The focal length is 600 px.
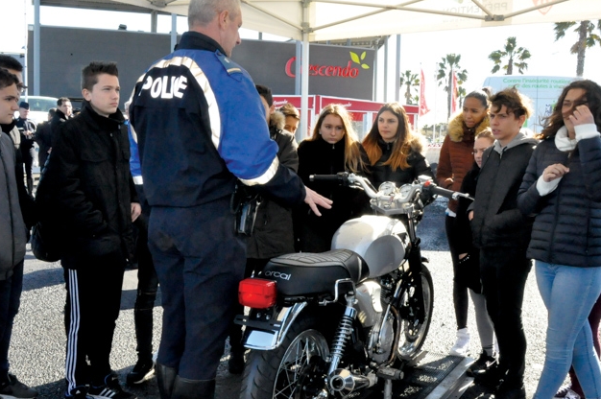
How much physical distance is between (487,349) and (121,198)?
107 inches

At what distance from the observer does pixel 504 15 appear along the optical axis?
598cm

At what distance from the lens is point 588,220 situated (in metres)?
3.08

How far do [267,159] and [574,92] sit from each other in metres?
1.79

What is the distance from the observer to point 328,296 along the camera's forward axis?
271cm

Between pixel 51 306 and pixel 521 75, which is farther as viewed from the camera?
pixel 521 75

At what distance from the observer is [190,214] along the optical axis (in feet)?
7.99

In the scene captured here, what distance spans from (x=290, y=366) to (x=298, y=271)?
45 centimetres

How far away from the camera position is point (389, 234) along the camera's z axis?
10.8 ft

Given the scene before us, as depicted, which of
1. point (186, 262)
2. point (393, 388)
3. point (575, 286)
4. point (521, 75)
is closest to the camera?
point (186, 262)

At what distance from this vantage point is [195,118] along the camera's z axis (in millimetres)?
2437

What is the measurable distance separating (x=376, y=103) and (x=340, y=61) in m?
10.6

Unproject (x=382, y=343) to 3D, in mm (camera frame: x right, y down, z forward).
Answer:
(448, 789, 3276)

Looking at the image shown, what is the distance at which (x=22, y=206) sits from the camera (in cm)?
330

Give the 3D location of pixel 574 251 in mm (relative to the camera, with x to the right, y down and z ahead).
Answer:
(1394, 266, 3058)

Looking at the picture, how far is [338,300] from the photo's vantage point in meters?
2.89

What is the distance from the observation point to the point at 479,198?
3.83 m

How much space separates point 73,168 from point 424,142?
2.65m

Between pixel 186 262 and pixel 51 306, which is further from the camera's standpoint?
pixel 51 306

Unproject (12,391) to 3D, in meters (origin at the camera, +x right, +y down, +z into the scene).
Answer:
(-1.72, 1.15, 3.58)

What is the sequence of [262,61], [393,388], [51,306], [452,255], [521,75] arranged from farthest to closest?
[262,61] → [521,75] → [51,306] → [452,255] → [393,388]

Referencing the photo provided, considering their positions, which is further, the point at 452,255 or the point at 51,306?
the point at 51,306

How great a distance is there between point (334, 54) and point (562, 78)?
53.9 ft
